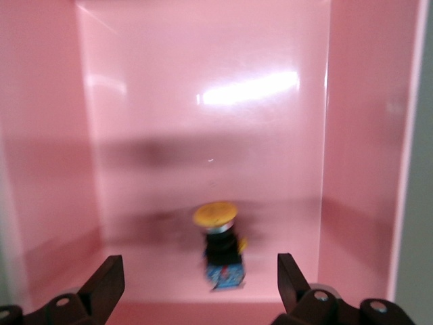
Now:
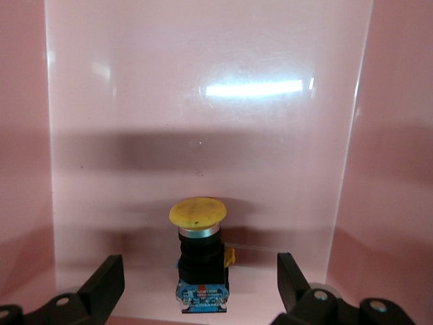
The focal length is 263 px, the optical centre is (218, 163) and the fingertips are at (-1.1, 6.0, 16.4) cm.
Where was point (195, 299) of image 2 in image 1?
[220, 277]
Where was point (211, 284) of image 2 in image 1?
[230, 267]
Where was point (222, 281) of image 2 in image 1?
[238, 264]
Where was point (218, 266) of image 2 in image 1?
[234, 251]
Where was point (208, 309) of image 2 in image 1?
[230, 284]
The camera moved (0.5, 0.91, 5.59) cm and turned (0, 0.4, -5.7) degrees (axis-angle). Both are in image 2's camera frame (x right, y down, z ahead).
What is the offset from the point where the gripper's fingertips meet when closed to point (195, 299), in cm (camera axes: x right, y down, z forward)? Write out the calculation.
Match in image 1: (220, 277)
Lens distortion: small
Corrected for the turn = (220, 277) rotated by (0, -0.4, 5.7) degrees = (207, 277)
Parallax in y = 277 - 299 = -22 px
Pixels from centre = 277 - 163 = 114 px
Depth = (focal length * move down - pixels from centre * move ahead) / parallax = (263 * 0.91 - 114 * 5.59) / (-22) = (239.33 - 637.26) / (-22) = -397.93 / (-22) = 18.1 cm
Right of the camera = (x - centre x) * depth / focal length = (195 - 218) * 18.1 / 263 = -1.6 cm
Down from the camera = (y - centre y) * depth / focal length = (299 - 163) * 18.1 / 263 = 9.4 cm
From the fingertips = (right, down, depth) - fingertips = (-1.6, 9.4, 18.1) - (-1.1, 6.0, 16.4) = (-0.5, 3.4, 1.7) cm
Between the fingers? no
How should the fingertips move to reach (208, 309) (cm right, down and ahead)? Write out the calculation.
Match in image 1: (230, 284)
Lens distortion: small
Corrected for the turn = (230, 284) rotated by (0, -0.4, 5.7) degrees = (216, 284)
Parallax in y = 284 - 309 = -25 px
Pixels from centre = 284 - 163 = 121 px
Depth = (focal length * move down - pixels from centre * move ahead) / parallax = (263 * 0.91 - 121 * 5.59) / (-25) = (239.33 - 676.39) / (-25) = -437.06 / (-25) = 17.5 cm
Right of the camera = (x - centre x) * depth / focal length = (208 - 218) * 17.5 / 263 = -0.7 cm
Down from the camera = (y - centre y) * depth / focal length = (309 - 163) * 17.5 / 263 = 9.7 cm
From the fingertips = (right, down, depth) - fingertips = (-0.7, 9.7, 17.5) - (-1.1, 6.0, 16.4) = (0.4, 3.7, 1.1) cm
Between the fingers? no
